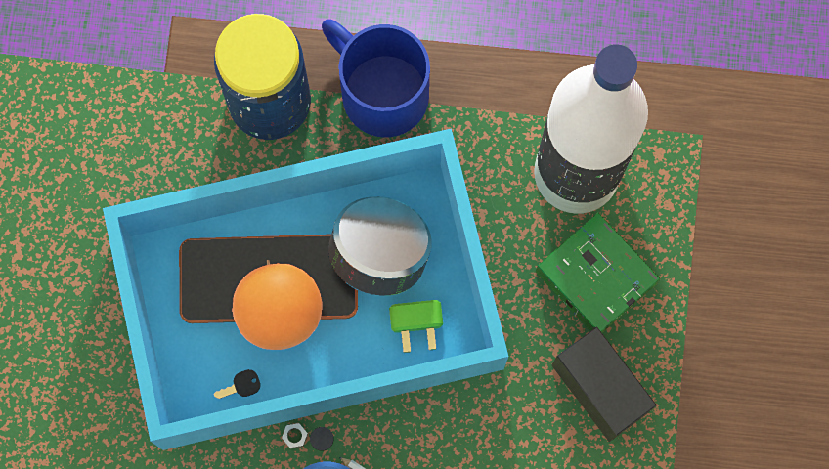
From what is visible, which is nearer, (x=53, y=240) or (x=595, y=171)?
(x=595, y=171)

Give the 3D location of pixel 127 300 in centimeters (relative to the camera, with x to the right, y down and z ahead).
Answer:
(-23.7, 5.5, 143.0)

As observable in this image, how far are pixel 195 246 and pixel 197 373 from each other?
11.1 centimetres

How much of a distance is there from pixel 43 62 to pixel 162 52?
2.186 feet

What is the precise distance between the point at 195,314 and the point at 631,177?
0.401 m

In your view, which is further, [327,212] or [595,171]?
[327,212]

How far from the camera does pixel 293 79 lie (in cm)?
142.7

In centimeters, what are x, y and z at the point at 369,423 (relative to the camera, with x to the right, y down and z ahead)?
(-3.9, 16.2, 148.3)

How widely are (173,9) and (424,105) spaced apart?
800 mm

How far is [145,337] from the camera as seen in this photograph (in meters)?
1.444

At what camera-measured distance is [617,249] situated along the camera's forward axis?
149.0 centimetres

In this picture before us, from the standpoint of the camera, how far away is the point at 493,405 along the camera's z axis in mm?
1487

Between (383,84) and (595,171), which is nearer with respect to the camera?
(595,171)

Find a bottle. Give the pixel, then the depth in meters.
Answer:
(591, 132), 1.320 meters

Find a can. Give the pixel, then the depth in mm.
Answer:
(379, 245), 1459 mm

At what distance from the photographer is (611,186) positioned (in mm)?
1456

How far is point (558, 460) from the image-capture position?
147.6 cm

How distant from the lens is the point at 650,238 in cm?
151.9

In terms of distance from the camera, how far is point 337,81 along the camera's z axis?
5.090 ft
